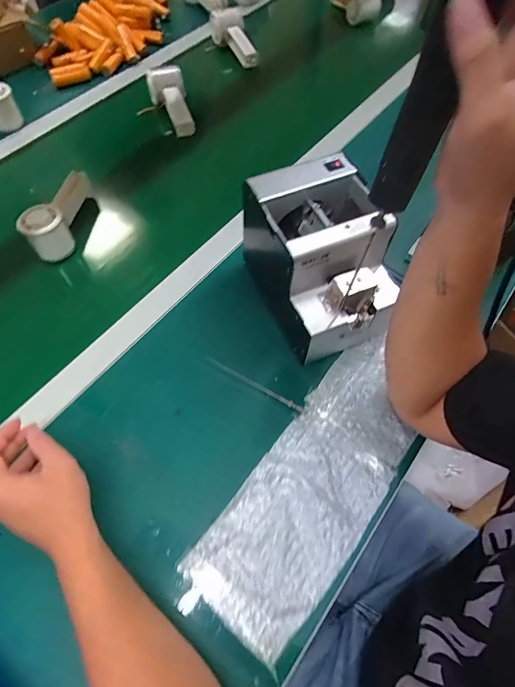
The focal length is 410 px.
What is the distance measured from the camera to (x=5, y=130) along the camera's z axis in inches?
29.05

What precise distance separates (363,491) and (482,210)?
0.294m

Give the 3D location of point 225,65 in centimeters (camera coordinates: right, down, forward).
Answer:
(-7.4, -63.8, 93.9)

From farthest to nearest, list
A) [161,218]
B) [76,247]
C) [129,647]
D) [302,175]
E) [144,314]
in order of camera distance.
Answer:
[161,218] > [76,247] > [144,314] > [302,175] > [129,647]

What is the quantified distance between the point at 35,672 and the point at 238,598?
18.9cm

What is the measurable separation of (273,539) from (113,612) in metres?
0.156

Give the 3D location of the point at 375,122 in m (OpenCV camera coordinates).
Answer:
(0.151, -0.284, 0.526)

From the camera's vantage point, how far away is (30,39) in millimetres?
807

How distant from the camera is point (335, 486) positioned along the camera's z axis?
433 mm

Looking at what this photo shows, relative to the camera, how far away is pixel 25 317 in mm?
703

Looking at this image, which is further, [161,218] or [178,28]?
[161,218]

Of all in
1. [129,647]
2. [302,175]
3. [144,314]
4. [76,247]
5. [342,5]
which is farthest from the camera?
[342,5]

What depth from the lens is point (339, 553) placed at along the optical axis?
0.400 m

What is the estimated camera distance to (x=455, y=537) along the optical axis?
0.544 metres

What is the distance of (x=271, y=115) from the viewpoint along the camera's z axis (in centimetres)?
104.3

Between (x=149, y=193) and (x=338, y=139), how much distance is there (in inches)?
33.66

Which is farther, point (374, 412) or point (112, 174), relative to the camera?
point (112, 174)

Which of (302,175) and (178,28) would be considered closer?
(302,175)

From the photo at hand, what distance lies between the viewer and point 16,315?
69.9 cm

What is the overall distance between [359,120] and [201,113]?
546 mm

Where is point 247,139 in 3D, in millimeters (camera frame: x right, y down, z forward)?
(-29, -596, 1199)

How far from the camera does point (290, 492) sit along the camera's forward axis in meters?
0.429

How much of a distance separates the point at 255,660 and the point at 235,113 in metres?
1.200
